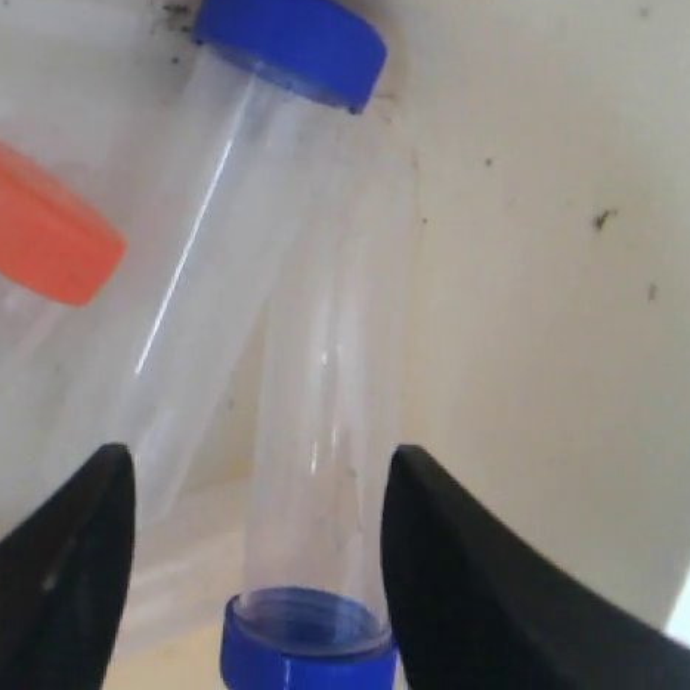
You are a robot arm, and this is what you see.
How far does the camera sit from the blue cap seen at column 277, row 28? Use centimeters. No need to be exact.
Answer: 12 cm
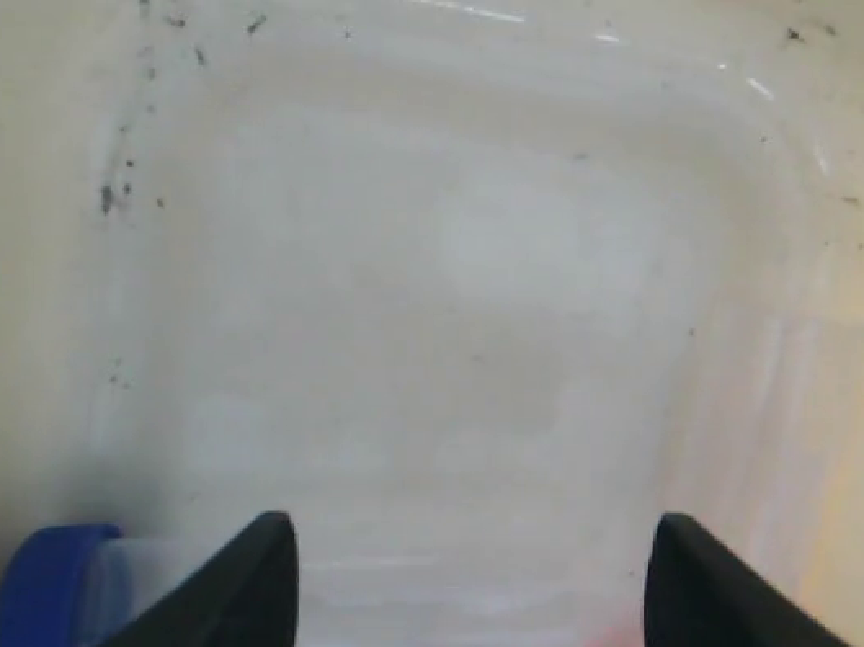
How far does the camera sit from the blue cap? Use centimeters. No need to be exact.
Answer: 14 cm
